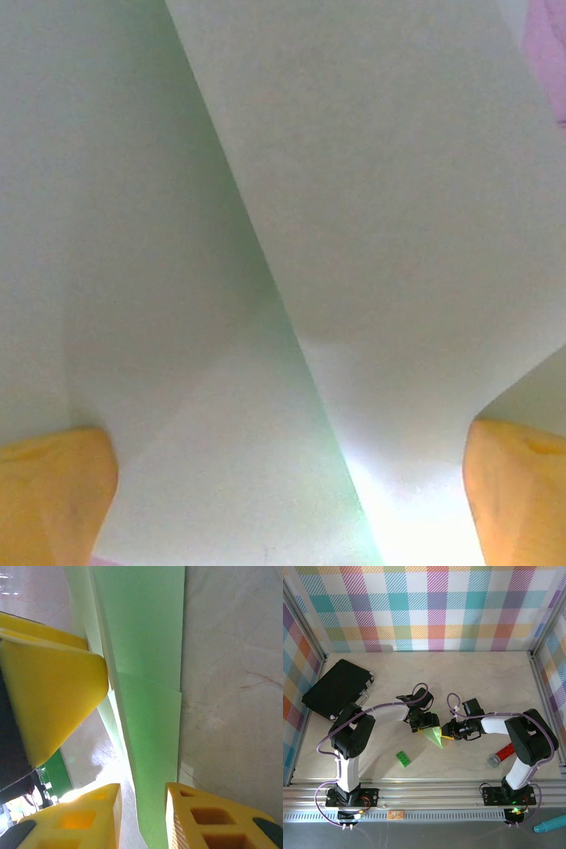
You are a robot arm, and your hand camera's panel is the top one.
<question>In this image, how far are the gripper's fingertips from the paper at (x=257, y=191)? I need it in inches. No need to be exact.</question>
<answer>~2 inches</answer>
